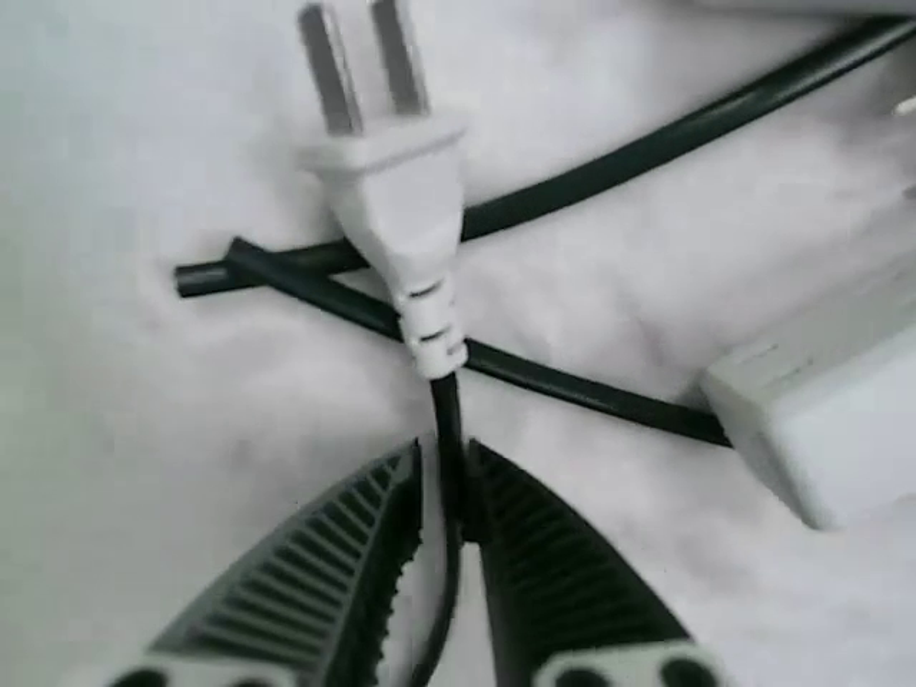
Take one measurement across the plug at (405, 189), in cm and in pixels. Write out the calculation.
Real size ≈ 1.9 cm
Edges: (326, 192), (461, 187)
Size in the image = √((461 − 326)² + (192 − 187)²) = 135 px
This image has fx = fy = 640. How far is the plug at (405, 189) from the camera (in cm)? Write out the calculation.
Distance = focal length × real size ÷ size in the image = 640 × 1.9 ÷ 135 = 9.0 cm
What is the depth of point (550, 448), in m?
0.122
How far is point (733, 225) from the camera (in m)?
0.106
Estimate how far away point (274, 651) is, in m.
0.080
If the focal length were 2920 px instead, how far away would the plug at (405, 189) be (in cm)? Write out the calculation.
Distance = focal length × real size ÷ size in the image = 2920 × 1.9 ÷ 135 = 41.1 cm
